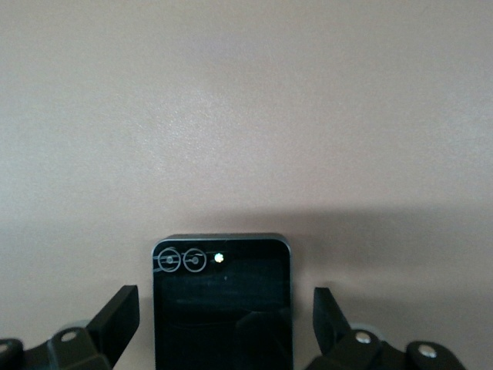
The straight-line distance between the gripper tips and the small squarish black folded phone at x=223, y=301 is 0.010 metres.
